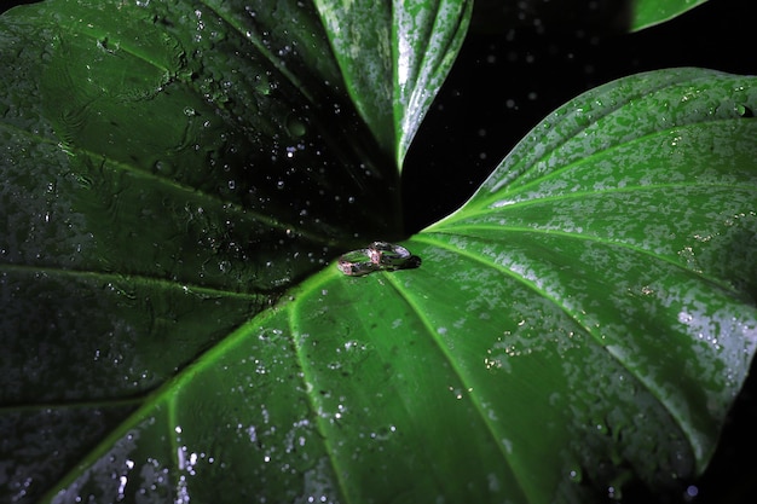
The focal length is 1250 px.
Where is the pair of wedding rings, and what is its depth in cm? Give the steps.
Pixel: (376, 259)
Endpoints: (336, 264), (419, 258)
Apparent span = √((419 − 336)² + (264 − 258)²) = 83 px
Physical span ≈ 3.6 cm
Depth = focal length × physical span ÷ apparent span = 1250 × 3.6 ÷ 83 = 54.2 cm
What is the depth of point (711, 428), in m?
0.470
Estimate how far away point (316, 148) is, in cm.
57.7
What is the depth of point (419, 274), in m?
0.531
